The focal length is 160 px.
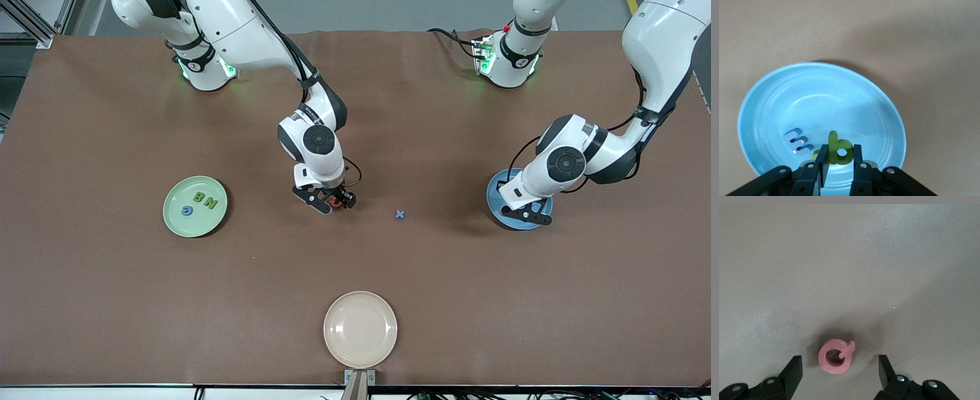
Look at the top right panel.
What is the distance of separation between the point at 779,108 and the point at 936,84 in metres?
0.189

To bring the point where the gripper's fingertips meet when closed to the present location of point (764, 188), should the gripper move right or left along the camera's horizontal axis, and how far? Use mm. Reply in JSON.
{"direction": "left", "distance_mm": 41}

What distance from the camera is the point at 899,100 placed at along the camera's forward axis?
0.612 feet

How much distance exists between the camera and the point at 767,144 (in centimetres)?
21.3

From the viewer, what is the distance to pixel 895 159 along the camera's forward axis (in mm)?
190

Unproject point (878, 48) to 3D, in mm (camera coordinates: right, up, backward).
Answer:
(30, 55, -170)

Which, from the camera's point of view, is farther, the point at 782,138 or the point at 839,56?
the point at 782,138

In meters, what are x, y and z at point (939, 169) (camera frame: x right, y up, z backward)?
(0.122, -0.095, -0.215)

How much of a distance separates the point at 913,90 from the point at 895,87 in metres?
0.021

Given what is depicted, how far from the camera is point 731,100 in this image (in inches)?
8.10

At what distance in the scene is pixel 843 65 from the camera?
0.178m

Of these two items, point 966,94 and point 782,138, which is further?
point 782,138

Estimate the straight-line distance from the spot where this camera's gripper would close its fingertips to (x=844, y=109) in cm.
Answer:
5.8

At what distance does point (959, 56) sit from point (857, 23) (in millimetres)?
113

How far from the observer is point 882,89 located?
0.603 feet

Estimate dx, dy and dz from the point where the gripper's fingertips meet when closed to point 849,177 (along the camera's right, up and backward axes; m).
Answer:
(0.009, -0.047, -0.058)

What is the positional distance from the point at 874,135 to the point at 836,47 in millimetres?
114

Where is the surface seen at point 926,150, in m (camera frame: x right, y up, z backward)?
(0.100, -0.067, -0.207)

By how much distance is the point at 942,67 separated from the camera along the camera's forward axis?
171 millimetres

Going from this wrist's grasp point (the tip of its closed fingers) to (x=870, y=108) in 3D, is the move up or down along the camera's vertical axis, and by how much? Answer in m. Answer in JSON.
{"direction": "up", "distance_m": 0.053}

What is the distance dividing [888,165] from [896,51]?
13.7 cm

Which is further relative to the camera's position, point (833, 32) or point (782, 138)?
point (782, 138)

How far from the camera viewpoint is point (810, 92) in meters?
0.187

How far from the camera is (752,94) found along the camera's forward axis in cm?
17.2

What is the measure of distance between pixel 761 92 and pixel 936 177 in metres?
0.255
